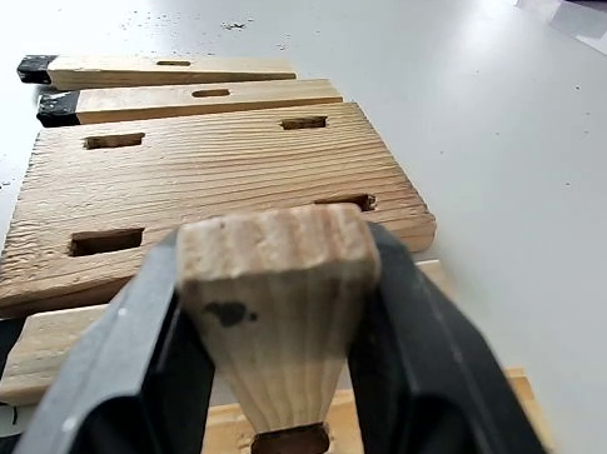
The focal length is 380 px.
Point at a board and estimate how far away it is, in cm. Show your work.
Position in the image: (81, 106)
Edge pixels: (38, 110), (333, 88)
Size in the image = sqrt((333 - 38)**2 + (110 - 88)**2) = 296 px
Real size ~ 22.6 cm
Depth = focal length * real size / size in the image = 380 * 22.6 / 296 = 29.0 cm
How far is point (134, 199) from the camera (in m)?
0.216
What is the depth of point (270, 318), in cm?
7.0
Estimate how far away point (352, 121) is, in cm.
28.5
